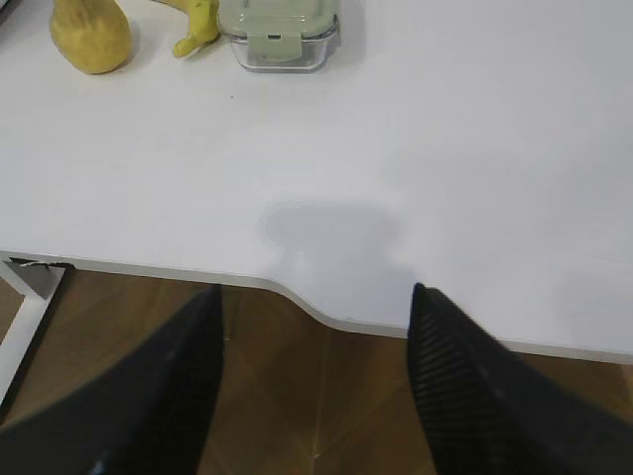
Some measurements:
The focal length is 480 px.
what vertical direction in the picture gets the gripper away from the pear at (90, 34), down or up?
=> Down.
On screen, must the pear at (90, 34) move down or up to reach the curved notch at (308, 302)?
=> Down.
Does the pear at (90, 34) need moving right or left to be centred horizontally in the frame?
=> Right.
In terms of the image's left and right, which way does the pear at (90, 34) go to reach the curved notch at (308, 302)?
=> Right.
